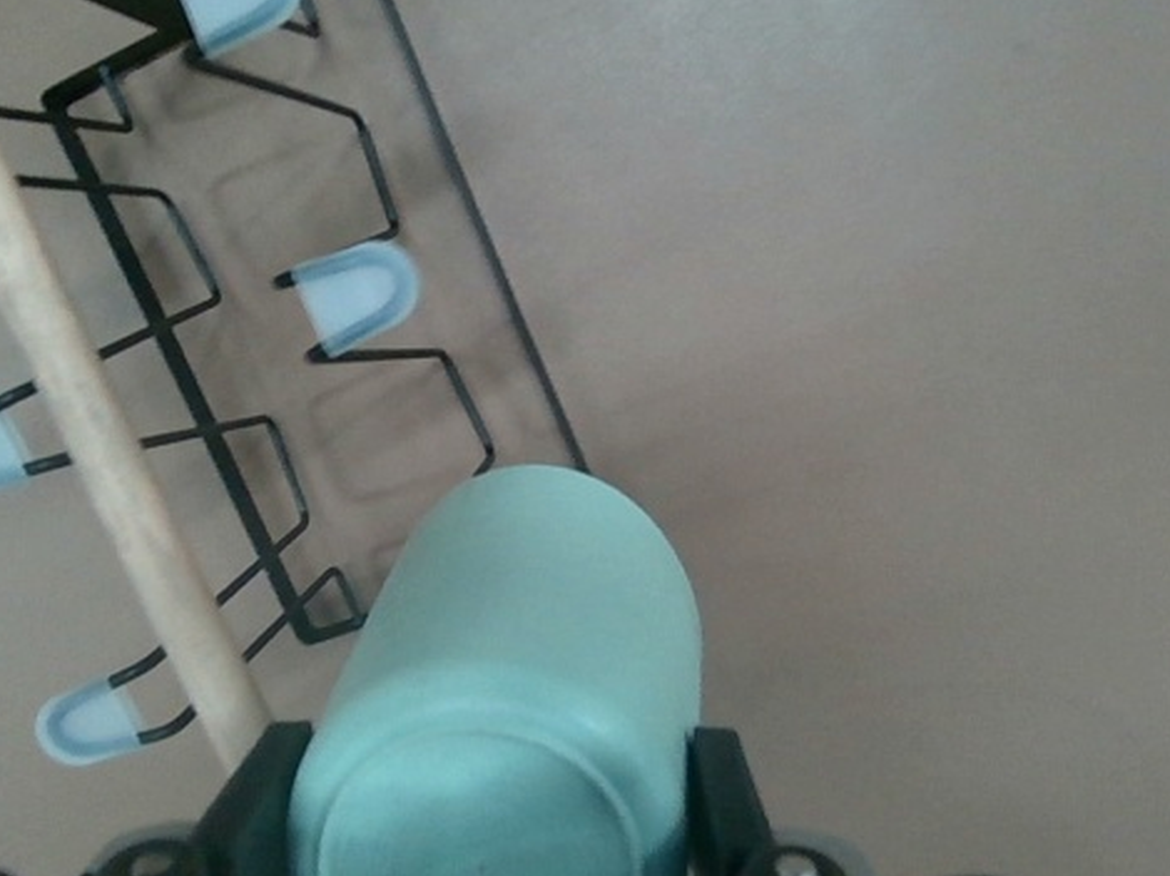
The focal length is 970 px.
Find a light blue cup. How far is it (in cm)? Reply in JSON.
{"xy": [491, 805], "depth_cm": 12.5}
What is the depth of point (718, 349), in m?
0.353
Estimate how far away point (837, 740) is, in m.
0.379
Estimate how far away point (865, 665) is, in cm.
37.2
